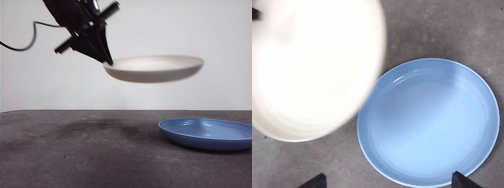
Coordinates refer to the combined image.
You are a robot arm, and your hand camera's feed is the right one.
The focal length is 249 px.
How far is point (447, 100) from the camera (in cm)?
37.7
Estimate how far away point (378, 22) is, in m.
0.241
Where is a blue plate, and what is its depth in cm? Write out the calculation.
Pixel: (428, 122)
Endpoints: (394, 181), (465, 66)
Apparent span = sqrt((465 - 394)**2 + (181 - 66)**2) = 135 px
Real span ~ 19.7 cm
Depth = focal length * real span / apparent span = 249 * 19.7 / 135 = 36.3 cm
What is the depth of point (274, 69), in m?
0.296
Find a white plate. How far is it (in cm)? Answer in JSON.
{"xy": [310, 64], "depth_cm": 28.1}
